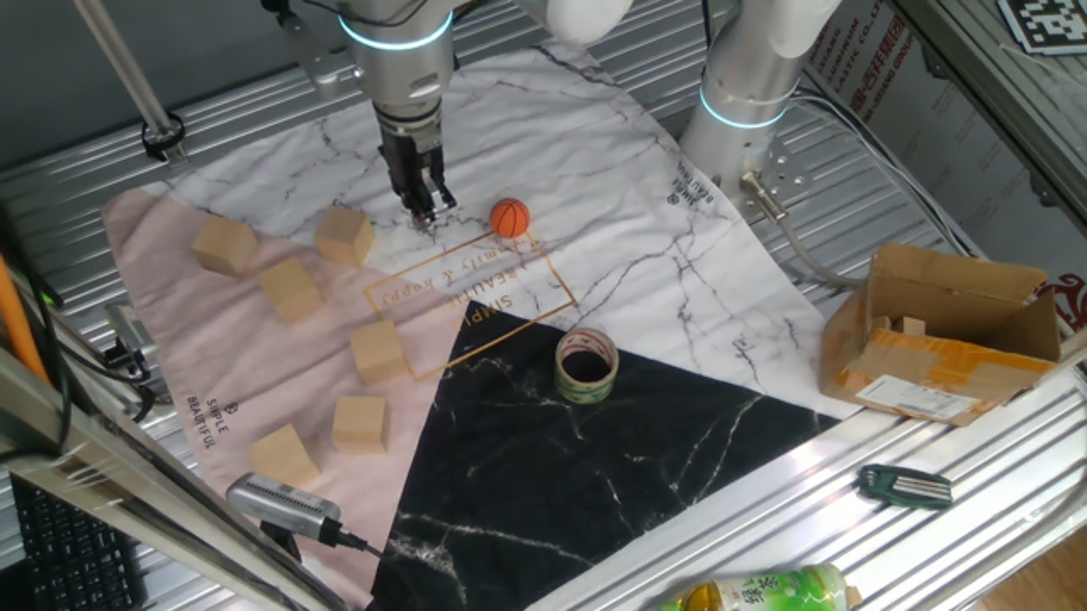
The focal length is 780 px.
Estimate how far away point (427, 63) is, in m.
0.707
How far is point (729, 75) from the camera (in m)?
1.020
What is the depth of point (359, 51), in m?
0.695
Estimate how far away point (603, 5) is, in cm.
64.0
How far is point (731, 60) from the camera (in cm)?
100.3
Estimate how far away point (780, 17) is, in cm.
89.7
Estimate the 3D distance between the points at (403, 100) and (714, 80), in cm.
49.1
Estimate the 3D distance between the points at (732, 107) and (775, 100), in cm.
5.5
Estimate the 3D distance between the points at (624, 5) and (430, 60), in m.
0.179
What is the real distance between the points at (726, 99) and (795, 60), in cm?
10.3
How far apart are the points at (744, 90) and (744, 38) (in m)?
0.077
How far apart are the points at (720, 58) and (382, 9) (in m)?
0.528
